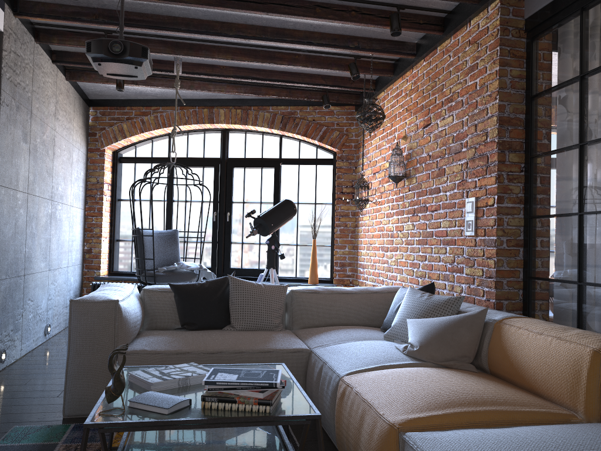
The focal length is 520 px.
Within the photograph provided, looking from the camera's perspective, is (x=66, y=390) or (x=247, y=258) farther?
(x=247, y=258)

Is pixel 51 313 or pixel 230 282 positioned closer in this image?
pixel 230 282

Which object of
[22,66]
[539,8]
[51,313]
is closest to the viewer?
[539,8]

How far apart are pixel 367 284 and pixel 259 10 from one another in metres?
3.07

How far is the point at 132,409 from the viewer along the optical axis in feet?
5.82

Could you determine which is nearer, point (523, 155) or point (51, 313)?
point (523, 155)

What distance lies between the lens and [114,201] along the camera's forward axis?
6.68 m

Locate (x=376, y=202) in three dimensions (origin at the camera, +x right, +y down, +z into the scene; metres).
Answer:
(0.79, -0.28, 5.43)

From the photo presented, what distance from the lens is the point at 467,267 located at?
358 cm

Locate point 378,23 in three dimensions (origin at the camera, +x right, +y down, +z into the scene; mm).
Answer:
(571, -1509, 3821)

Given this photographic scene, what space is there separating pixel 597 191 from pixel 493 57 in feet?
3.74

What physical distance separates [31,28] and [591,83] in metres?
4.10

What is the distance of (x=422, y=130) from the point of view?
4.36 m

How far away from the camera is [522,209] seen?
129 inches

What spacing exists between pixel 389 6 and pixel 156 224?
41.3 m

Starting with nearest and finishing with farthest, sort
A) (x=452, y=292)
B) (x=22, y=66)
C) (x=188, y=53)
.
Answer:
(x=452, y=292) → (x=22, y=66) → (x=188, y=53)

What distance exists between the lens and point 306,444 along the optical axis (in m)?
2.57

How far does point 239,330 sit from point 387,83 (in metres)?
2.95

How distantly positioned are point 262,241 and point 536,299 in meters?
41.4

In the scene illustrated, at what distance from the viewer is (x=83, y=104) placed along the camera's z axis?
20.2 feet

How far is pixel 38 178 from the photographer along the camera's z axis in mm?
4540

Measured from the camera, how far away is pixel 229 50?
4.64m

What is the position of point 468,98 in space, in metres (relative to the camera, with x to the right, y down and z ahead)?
(1.17, -0.91, 3.64)
